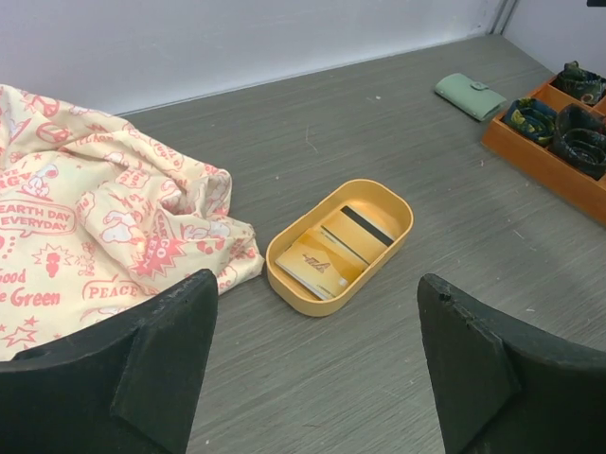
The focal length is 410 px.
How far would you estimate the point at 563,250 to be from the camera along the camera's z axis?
52.4cm

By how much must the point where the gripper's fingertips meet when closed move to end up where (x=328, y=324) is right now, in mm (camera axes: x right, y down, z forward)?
(23, 88, 296)

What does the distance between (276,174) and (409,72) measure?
0.37 m

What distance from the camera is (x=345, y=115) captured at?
66.4cm

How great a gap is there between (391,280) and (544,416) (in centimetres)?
42.7

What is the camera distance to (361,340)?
436 millimetres

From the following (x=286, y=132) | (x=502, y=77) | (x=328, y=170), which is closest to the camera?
(x=328, y=170)

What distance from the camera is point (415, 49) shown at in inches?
32.10

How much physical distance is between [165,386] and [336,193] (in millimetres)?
421

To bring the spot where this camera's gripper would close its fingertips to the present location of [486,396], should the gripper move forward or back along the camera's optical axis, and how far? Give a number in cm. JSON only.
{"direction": "back", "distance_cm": 6.4}

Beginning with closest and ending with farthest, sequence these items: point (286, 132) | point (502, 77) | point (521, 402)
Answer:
point (521, 402)
point (286, 132)
point (502, 77)

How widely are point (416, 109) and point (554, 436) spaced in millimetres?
687

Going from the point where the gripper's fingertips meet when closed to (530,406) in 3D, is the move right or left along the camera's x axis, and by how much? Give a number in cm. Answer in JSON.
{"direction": "right", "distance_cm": 3.4}

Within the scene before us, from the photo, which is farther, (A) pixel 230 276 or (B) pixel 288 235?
(B) pixel 288 235

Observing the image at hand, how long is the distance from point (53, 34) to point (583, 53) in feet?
2.91

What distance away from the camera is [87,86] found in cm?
60.0

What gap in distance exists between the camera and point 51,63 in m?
0.56

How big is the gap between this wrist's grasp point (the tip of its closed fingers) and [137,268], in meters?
0.30

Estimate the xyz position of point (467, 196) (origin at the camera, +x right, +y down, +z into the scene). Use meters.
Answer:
(0.235, -0.044, 0.574)

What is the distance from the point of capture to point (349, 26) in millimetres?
727

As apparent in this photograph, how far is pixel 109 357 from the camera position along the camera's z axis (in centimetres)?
7.6

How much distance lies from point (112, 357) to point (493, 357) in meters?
0.07

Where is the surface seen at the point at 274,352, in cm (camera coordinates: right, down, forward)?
(-2.9, 13.0, 42.4)

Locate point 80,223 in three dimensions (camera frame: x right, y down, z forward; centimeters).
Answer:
(-24.1, -0.4, 45.2)

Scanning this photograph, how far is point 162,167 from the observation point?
51.2 cm

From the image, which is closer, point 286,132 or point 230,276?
point 230,276
